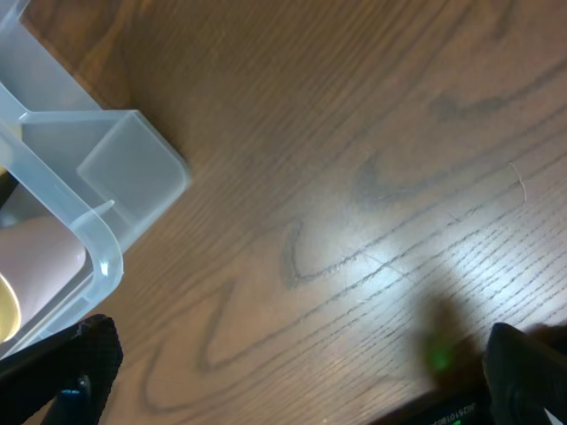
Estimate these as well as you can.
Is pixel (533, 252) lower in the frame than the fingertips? no
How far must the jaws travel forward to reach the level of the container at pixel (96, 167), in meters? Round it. 0.22
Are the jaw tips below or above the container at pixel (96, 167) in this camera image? below
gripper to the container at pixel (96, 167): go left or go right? left
